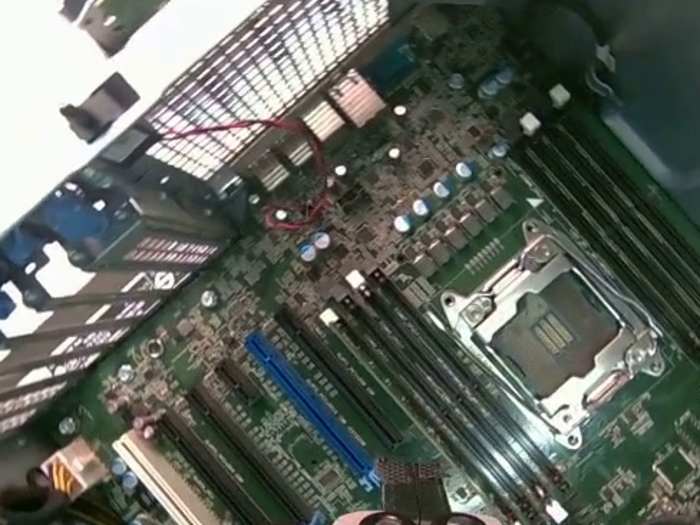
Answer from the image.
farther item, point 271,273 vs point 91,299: Point 271,273.
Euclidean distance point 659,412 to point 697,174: 12.0 cm.
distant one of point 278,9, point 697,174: Point 697,174.
